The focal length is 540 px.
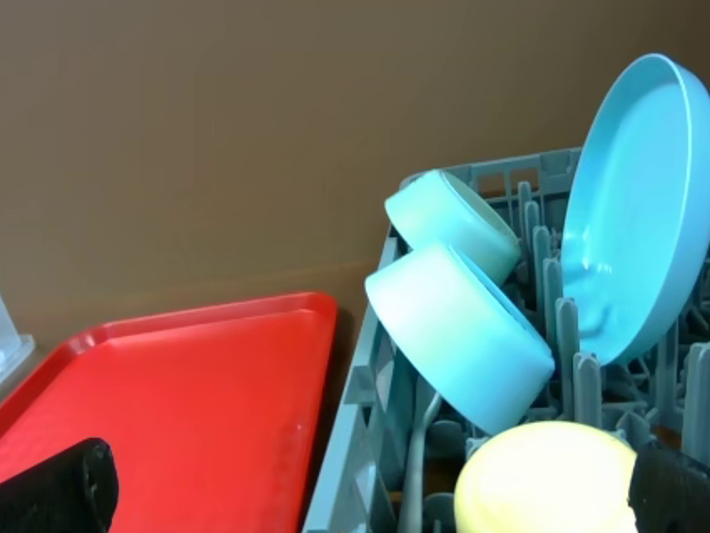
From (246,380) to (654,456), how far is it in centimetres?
40.4

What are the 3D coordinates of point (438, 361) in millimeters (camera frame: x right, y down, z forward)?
(40, 45, 255)

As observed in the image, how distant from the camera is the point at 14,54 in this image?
58.1 centimetres

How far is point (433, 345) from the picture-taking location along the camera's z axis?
25.8 centimetres

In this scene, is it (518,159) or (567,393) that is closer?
(567,393)

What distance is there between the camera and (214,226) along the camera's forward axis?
0.646m

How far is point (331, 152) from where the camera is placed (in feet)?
1.953

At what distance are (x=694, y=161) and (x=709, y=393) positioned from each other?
0.106 meters

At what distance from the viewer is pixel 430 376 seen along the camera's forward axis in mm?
254

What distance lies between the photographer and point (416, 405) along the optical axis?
12.65 inches

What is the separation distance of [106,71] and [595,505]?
610mm

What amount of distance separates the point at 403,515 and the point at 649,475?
200 mm

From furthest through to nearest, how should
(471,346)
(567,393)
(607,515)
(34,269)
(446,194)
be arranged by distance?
(34,269)
(446,194)
(567,393)
(471,346)
(607,515)

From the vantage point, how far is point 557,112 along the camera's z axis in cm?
55.4

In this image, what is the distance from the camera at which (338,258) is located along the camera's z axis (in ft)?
2.129

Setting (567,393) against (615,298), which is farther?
(615,298)

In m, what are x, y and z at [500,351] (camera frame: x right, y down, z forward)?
(0.070, 0.041, 0.256)

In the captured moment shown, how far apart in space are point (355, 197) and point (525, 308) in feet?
0.832

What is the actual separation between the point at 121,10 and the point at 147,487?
456 millimetres

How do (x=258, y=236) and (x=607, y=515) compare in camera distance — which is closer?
(x=607, y=515)

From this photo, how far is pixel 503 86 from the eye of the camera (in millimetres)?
548

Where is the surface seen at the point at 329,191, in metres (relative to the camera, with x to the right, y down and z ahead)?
(-0.027, -0.085, 0.614)

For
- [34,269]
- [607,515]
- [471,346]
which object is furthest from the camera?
[34,269]
